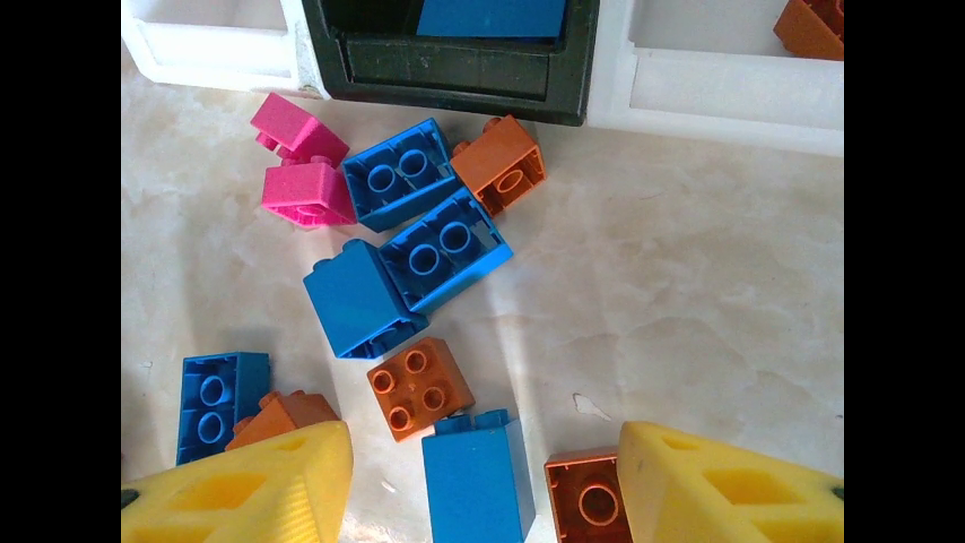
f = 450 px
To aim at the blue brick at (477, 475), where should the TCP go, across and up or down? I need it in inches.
Left 0 inches and down 2 inches
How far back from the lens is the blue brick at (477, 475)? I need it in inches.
Approx. 6 inches
